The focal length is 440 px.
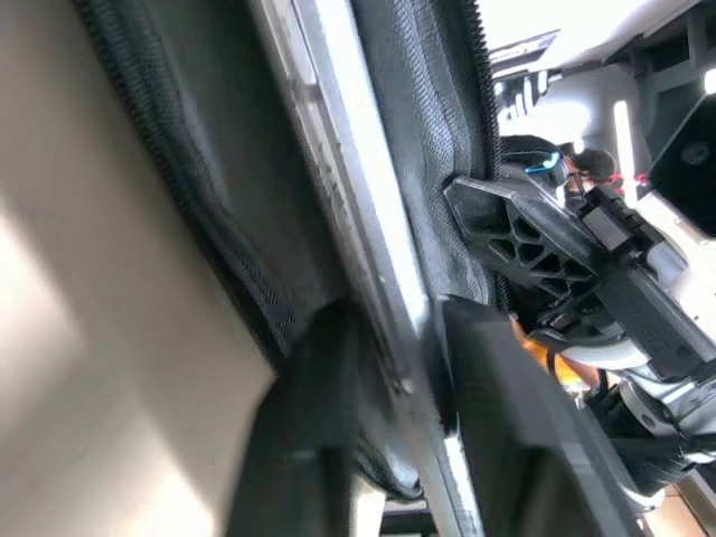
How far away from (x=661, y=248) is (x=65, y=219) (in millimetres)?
173

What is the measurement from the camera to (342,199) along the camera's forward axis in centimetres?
7.2

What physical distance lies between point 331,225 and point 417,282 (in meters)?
0.019

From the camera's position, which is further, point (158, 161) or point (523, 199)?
point (523, 199)

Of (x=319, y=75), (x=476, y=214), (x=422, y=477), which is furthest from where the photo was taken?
(x=476, y=214)

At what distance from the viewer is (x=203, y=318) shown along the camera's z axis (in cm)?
10.6

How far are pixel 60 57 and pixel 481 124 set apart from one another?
3.86 inches

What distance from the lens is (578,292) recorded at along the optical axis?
6.17 inches

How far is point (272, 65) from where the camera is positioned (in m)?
0.067

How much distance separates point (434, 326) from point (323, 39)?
51 millimetres

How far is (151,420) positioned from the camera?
0.311 feet

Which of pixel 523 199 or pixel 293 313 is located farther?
pixel 523 199

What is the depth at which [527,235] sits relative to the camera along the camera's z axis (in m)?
0.145

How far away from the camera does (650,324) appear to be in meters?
0.146

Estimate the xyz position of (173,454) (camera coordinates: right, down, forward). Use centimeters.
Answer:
(-4.2, 4.3, 9.9)

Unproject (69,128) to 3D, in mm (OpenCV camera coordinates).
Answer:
(-54, -26, 82)

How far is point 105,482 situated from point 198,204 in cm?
5.7

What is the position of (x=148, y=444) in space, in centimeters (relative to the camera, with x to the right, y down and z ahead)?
(-4.5, 3.8, 9.4)

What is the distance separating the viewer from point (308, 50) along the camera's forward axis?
6.4 centimetres

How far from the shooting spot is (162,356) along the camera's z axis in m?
0.098

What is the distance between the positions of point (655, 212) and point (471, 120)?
8.7cm

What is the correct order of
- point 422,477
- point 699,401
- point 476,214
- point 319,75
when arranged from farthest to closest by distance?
point 699,401 → point 476,214 → point 422,477 → point 319,75
